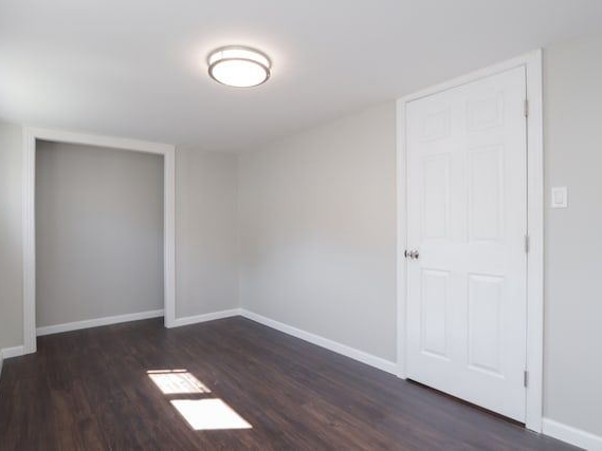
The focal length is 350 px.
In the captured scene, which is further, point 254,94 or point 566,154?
point 254,94

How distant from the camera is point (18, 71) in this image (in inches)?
92.4

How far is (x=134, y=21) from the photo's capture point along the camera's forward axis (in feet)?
5.95

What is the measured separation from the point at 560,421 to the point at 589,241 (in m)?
1.07

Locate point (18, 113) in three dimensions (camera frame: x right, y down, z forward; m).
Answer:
(-2.57, -1.02, 3.18)

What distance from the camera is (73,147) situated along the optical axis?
4.30 metres

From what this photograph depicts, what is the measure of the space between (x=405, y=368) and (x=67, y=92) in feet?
11.4

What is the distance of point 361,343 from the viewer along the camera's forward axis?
3251 mm

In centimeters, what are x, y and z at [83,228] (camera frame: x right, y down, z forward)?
(-274, 4, 439)

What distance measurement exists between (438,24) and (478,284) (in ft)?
5.44

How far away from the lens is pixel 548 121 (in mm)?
2108

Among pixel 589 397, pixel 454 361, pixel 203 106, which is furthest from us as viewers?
pixel 203 106

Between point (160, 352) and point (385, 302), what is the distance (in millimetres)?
2289

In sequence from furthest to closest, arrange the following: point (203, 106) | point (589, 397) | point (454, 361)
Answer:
point (203, 106) → point (454, 361) → point (589, 397)

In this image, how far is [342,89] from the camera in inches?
107

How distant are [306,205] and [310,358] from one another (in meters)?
1.60

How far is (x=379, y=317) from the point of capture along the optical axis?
309 centimetres

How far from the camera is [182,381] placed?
2854 mm

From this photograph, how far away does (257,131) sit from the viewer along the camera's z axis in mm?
3909

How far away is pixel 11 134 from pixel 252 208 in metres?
2.65

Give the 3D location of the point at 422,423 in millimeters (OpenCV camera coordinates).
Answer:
(775, 1262, 2236)

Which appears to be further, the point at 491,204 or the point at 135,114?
the point at 135,114

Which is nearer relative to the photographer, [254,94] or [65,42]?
[65,42]
